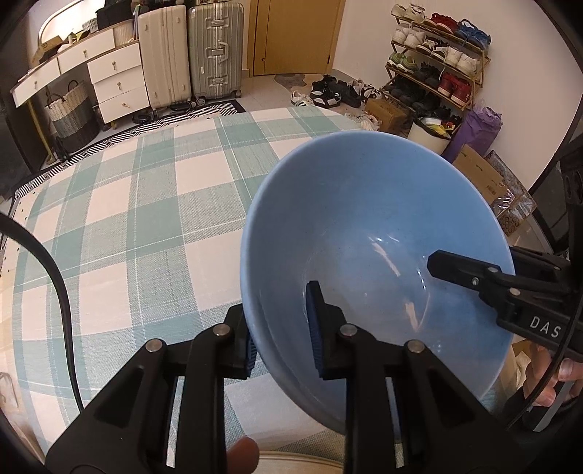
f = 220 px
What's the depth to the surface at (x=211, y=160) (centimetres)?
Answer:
37.1
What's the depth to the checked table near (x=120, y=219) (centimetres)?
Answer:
28.0
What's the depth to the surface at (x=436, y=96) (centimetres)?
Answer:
135.4
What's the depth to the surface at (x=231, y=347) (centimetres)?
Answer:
7.2
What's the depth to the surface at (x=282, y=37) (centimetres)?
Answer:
185.6
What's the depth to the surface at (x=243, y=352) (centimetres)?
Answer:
7.1
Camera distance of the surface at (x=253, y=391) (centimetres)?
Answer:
18.2
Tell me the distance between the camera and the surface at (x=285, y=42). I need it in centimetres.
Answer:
192.9
